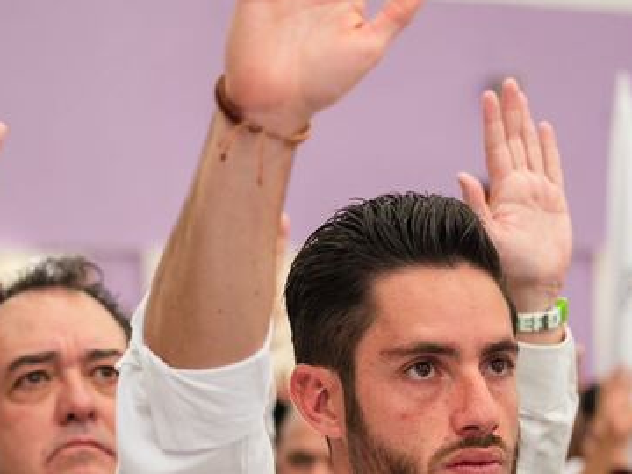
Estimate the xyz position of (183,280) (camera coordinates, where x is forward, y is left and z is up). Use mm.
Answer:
(1242, 106, -35)

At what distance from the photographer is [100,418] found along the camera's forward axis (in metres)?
2.26

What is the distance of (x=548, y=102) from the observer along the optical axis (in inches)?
271

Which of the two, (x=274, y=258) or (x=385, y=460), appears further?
(x=385, y=460)

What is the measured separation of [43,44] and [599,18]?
251 centimetres

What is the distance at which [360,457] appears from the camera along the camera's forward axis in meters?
1.60

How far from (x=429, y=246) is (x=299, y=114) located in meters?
0.46

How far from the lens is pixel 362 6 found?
4.42 ft

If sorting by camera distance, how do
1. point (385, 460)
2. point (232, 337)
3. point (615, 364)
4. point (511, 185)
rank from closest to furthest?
point (232, 337) → point (385, 460) → point (511, 185) → point (615, 364)

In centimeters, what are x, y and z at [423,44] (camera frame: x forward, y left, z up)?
(679, -47, 84)

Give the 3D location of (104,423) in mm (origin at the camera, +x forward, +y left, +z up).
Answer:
(2265, 309, -274)

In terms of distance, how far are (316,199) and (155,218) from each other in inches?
26.8

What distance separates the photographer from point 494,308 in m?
1.66

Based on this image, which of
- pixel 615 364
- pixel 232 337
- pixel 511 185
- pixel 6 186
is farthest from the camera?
pixel 6 186

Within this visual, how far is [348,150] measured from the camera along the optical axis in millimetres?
6601

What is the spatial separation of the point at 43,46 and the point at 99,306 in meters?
4.05

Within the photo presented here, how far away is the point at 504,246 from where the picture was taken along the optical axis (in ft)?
6.48

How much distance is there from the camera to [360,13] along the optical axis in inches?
52.1

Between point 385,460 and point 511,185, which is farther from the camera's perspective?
point 511,185

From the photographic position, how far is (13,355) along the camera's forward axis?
2.34 m

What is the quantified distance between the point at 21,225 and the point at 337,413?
4713 millimetres

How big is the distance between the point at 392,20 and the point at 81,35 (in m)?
5.20

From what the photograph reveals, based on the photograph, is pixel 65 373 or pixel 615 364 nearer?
pixel 65 373
